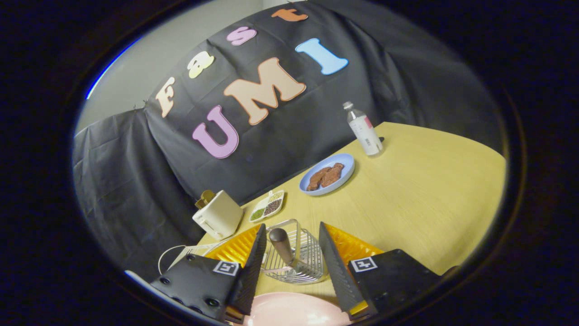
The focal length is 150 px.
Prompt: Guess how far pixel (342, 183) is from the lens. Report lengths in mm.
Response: 362

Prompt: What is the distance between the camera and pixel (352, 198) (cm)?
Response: 30.4

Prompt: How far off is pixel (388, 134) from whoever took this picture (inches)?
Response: 17.8

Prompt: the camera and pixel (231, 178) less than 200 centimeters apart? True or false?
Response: True.

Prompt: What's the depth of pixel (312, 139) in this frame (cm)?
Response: 72.7

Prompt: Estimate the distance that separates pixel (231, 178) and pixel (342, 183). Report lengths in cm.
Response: 71.4

